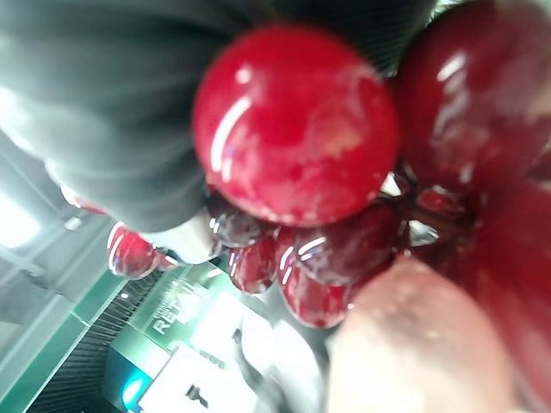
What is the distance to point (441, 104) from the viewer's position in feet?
0.168

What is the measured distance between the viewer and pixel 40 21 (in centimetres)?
4.1

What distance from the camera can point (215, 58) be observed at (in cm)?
5.5

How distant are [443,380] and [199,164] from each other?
0.221 ft

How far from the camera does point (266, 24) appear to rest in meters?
0.059

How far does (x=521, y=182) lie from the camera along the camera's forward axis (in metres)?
0.052

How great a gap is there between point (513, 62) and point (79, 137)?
8.3 cm

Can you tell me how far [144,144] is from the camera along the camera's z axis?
0.193 ft

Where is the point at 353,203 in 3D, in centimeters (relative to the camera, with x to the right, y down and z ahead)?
(2.1, -0.4, 6.3)

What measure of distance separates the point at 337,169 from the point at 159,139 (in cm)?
3.9

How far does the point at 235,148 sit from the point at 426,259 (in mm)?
54

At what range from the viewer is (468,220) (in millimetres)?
61

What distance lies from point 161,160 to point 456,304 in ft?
0.223

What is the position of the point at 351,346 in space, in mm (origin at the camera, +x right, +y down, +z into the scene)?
(19, 26, 56)

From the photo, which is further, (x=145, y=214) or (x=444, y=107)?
(x=145, y=214)

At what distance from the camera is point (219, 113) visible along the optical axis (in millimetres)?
56

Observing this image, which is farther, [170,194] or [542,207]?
[170,194]

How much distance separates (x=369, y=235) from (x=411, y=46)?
41 mm

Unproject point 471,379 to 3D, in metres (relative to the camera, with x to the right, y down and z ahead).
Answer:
(0.035, 0.027, 0.045)

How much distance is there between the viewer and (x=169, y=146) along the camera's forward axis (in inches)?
2.46

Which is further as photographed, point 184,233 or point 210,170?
point 184,233
